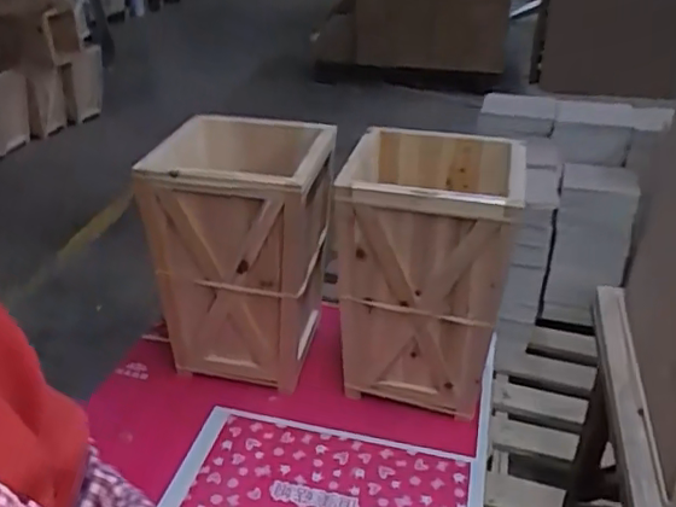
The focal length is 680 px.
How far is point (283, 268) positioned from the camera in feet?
3.206

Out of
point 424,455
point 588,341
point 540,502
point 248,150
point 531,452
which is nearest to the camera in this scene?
point 424,455

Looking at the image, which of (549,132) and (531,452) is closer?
(531,452)

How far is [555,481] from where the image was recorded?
1399mm

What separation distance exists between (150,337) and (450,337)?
1.863 feet

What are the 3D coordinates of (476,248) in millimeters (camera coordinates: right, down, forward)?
(180, -7, 894)

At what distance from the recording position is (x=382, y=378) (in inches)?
41.79

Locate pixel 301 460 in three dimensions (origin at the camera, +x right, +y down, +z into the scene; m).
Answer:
(-0.054, 0.301, 0.985)

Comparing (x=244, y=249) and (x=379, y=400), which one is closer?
(x=244, y=249)

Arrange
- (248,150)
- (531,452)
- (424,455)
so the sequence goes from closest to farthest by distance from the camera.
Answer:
(424,455)
(248,150)
(531,452)

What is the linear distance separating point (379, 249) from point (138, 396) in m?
0.502

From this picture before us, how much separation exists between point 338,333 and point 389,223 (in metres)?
0.257

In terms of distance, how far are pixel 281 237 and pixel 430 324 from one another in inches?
9.73

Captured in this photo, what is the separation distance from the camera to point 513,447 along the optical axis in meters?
1.508

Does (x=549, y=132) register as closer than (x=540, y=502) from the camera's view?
No

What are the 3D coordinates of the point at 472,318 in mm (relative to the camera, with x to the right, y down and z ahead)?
(189, 91, 964)

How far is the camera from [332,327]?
1.107m

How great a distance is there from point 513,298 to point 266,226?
952mm

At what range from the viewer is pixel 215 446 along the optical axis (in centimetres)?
100.9

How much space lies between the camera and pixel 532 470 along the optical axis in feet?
4.733

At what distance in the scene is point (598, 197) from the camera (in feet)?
5.601

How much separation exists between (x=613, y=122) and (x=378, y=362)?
3.428 ft

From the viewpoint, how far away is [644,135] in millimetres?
1694
